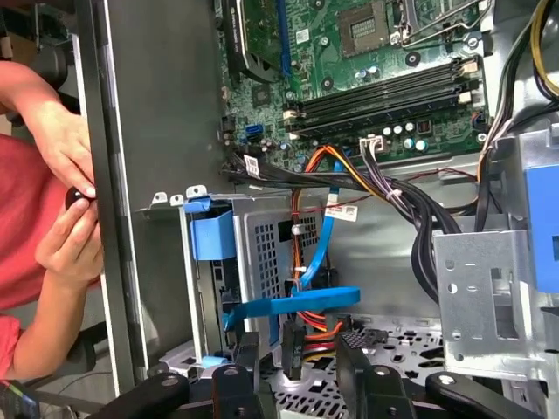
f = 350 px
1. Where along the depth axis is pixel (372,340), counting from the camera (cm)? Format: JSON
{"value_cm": 28.5}
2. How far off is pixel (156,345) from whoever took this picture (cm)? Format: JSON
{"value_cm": 26.1}
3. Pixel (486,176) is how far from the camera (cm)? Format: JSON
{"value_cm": 20.8}
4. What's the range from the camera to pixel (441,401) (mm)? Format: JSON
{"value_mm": 100}
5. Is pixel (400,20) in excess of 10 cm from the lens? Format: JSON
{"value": true}
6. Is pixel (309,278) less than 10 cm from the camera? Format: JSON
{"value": false}
